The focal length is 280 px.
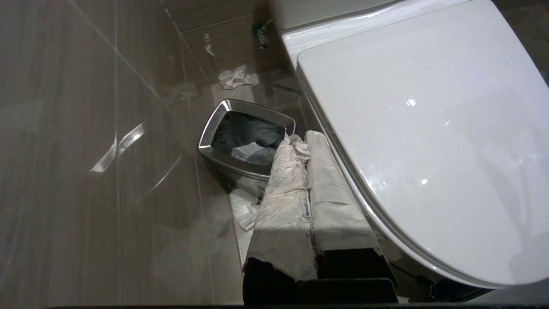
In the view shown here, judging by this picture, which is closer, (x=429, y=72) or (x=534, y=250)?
(x=534, y=250)

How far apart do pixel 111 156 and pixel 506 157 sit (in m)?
0.587

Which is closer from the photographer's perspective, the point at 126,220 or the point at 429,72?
the point at 126,220

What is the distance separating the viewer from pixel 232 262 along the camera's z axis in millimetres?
784

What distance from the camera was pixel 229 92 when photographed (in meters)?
1.111

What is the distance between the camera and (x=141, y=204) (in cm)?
40.2

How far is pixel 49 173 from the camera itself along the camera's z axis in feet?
0.835

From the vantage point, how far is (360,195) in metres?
0.478

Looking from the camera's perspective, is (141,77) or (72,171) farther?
(141,77)

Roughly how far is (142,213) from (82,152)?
127 mm

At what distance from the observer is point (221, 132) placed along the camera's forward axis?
742mm

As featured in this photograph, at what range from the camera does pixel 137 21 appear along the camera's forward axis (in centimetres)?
55.6

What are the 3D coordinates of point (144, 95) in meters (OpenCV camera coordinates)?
(-0.238, -0.117, 0.503)

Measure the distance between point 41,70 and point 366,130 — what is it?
44.6cm

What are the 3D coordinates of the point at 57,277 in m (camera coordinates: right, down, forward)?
(-0.188, 0.101, 0.237)

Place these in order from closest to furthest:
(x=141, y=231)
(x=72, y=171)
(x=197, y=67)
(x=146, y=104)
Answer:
(x=72, y=171), (x=141, y=231), (x=146, y=104), (x=197, y=67)

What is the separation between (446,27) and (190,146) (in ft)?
2.020

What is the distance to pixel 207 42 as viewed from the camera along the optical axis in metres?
0.920

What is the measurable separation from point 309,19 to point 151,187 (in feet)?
1.529

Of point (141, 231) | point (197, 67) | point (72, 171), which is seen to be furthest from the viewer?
point (197, 67)

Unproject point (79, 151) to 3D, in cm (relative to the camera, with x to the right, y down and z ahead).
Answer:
(-21.3, -0.8, 29.9)

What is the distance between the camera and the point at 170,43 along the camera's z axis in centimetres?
75.0

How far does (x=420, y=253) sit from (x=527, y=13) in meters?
0.898
